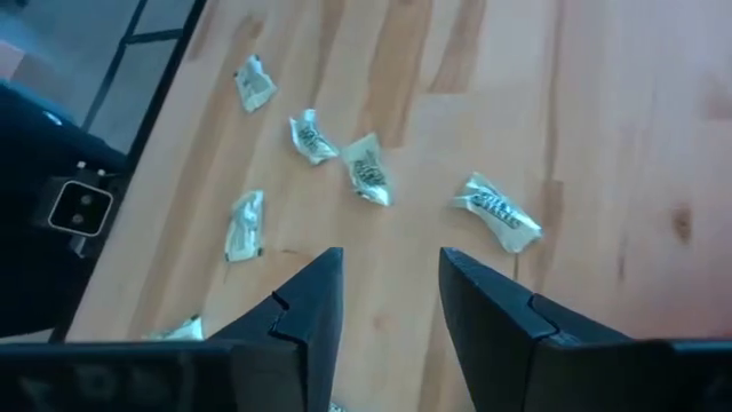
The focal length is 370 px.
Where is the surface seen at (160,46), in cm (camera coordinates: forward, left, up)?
(191.9, 105.8, 81.7)

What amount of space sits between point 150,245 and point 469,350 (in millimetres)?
328

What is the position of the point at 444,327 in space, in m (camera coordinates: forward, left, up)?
(0.229, -0.049, -0.077)

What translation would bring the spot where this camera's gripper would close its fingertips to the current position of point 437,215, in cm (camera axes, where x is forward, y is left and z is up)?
(14.5, -3.9, 1.0)

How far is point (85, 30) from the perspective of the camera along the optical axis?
7.377 feet

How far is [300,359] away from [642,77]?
28.4 cm

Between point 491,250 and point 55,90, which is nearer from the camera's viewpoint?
point 491,250

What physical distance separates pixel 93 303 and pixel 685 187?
456 mm

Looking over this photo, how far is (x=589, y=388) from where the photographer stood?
0.05 m

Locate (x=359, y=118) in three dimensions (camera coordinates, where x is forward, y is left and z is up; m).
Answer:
(0.303, 0.004, 0.069)

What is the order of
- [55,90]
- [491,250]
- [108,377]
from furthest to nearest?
[55,90], [491,250], [108,377]

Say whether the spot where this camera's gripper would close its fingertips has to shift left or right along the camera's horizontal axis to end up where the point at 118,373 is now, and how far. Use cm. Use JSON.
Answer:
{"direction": "left", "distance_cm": 3.3}

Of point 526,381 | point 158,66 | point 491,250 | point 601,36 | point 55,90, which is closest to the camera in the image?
point 526,381

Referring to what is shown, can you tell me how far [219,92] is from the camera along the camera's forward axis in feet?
1.21

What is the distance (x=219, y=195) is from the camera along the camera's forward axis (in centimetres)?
32.5

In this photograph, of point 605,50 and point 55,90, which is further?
point 55,90

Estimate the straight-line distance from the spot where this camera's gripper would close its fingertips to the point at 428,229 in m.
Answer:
0.15

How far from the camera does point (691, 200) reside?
0.682ft

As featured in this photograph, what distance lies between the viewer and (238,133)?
34.2cm

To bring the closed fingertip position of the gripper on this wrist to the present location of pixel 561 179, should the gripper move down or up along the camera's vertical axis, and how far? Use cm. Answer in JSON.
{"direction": "up", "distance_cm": 3.4}

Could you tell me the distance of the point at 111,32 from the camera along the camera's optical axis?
213.5 centimetres

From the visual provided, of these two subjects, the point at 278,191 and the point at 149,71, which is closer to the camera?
the point at 278,191

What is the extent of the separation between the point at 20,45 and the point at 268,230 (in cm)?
328.9

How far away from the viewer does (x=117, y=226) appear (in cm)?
35.4

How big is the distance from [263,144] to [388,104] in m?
0.12

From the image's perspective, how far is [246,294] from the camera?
11.13 inches

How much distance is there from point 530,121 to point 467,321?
20.7cm
